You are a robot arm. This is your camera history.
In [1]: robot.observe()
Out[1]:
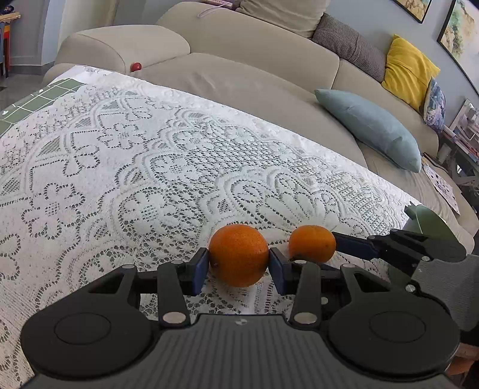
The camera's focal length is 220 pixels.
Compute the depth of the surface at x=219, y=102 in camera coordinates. 449 millimeters
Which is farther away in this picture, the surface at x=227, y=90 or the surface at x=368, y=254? the surface at x=227, y=90
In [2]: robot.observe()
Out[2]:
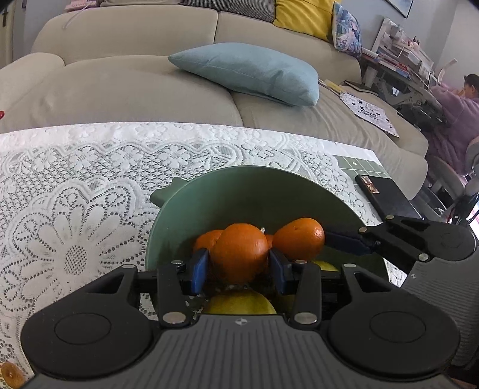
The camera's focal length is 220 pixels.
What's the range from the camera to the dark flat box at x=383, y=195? 390 millimeters
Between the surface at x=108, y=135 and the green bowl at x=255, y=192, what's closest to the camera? the green bowl at x=255, y=192
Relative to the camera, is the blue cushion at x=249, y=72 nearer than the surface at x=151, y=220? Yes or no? no
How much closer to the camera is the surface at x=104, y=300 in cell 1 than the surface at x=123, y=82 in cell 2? 417 millimeters
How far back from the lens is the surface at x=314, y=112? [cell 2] 626 millimeters
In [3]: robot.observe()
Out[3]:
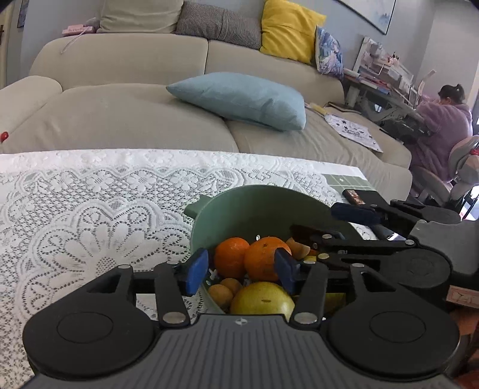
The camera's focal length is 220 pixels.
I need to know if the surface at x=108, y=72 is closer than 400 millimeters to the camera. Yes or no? no
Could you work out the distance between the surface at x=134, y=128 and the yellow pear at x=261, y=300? 491 millimeters
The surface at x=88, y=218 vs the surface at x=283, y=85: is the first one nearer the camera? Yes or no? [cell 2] yes
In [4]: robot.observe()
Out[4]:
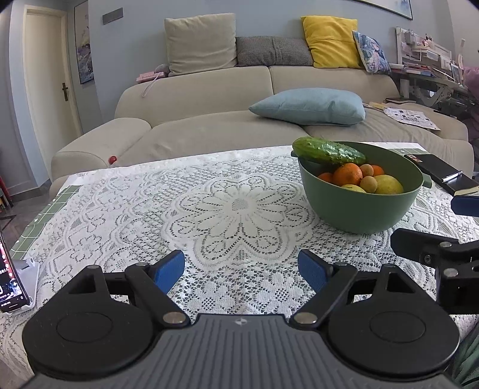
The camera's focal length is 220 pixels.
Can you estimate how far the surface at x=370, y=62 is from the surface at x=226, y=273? 1606 millimeters
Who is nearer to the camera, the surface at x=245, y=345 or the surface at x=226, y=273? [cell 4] the surface at x=245, y=345
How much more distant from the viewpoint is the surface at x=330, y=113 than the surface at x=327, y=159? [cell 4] 419 millimeters
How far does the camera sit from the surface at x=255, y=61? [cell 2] 537 millimeters
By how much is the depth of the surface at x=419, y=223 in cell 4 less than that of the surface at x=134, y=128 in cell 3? 209 millimeters
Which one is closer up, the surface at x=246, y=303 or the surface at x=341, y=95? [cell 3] the surface at x=246, y=303
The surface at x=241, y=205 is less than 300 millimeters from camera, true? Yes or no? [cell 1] yes
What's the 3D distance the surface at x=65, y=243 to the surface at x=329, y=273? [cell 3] 287 millimeters
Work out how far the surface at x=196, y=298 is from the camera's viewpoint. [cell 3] 218 millimeters
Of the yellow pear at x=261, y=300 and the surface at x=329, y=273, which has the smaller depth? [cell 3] the surface at x=329, y=273
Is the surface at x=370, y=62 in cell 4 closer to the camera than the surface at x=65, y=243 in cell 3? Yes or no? no
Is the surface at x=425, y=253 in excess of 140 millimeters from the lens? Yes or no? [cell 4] no
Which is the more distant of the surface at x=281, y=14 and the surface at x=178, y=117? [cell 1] the surface at x=281, y=14
